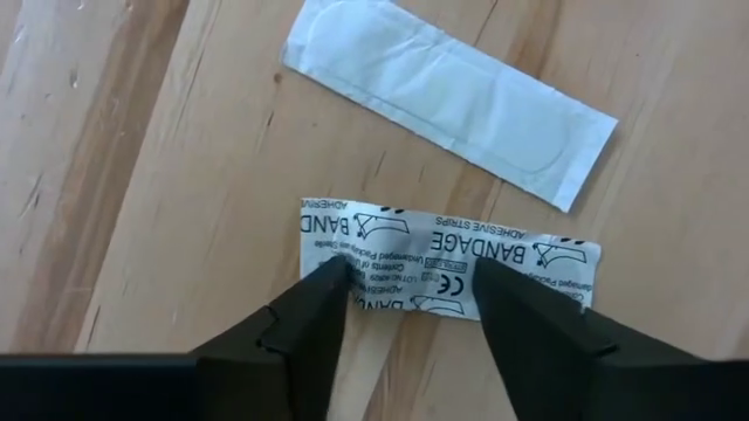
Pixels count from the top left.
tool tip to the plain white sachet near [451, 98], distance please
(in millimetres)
52
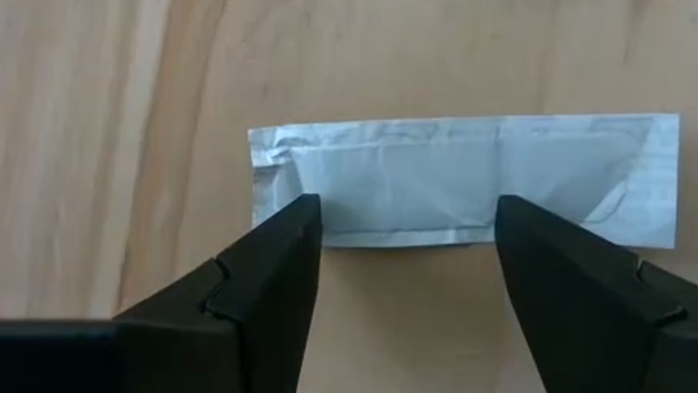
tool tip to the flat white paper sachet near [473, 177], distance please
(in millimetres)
18
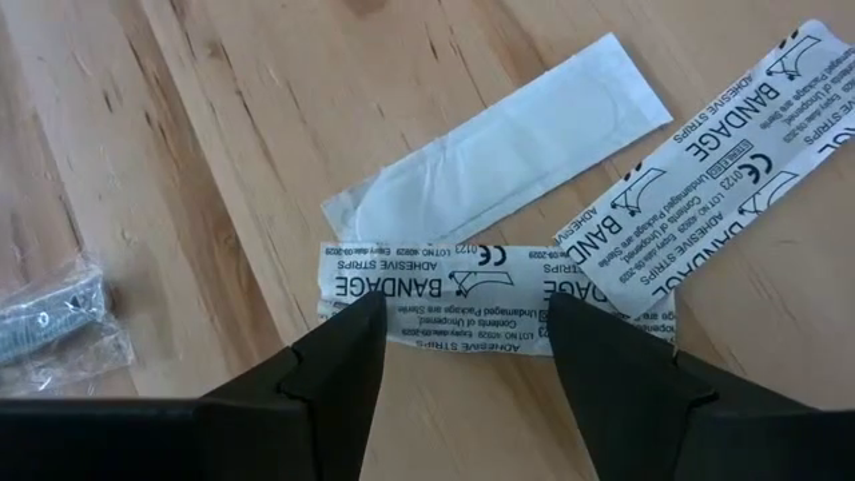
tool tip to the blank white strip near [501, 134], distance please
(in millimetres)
50
